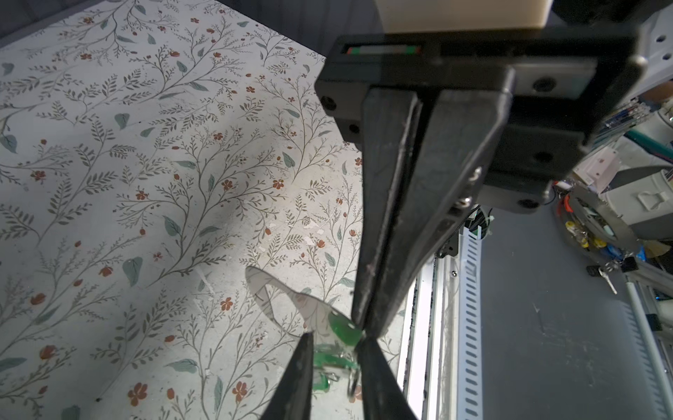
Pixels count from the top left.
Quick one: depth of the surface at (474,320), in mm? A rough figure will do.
374 millimeters.

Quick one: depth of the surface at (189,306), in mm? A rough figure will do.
278 millimeters.

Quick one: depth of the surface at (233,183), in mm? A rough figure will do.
363 millimeters.

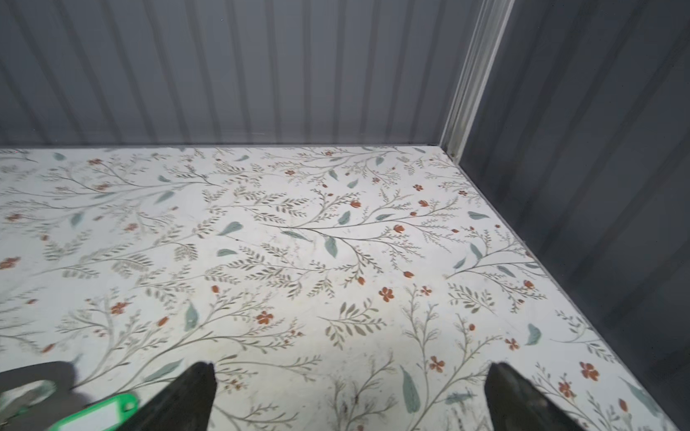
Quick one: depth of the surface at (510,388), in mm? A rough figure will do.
83 millimeters.

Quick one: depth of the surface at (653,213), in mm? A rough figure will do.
274 millimeters.

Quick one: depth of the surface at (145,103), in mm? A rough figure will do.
489 millimeters.

